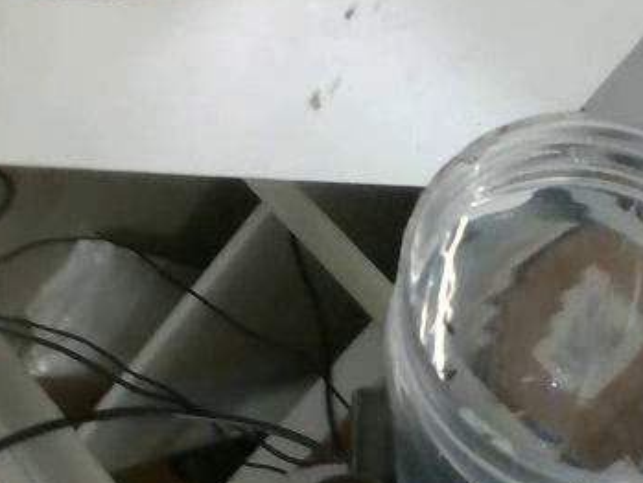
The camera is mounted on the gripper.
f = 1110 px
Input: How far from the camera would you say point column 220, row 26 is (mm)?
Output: In camera coordinates, point column 220, row 26 has a depth of 397 mm.
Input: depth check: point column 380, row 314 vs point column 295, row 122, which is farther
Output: Looking at point column 380, row 314 and point column 295, row 122, the one further back is point column 380, row 314.
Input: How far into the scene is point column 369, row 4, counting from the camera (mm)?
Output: In camera coordinates, point column 369, row 4 has a depth of 448 mm.
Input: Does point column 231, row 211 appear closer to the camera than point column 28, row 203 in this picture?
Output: no
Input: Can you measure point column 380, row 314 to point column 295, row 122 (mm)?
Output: Point column 295, row 122 lies at a distance from point column 380, row 314 of about 659 mm.
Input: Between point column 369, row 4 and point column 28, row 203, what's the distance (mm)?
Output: The distance separating point column 369, row 4 and point column 28, row 203 is roughly 933 mm.
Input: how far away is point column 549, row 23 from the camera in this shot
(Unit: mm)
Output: Seen from the camera, point column 549, row 23 lies at a depth of 573 mm.
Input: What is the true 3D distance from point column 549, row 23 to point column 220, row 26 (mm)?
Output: The direct distance between point column 549, row 23 and point column 220, row 26 works out to 236 mm.
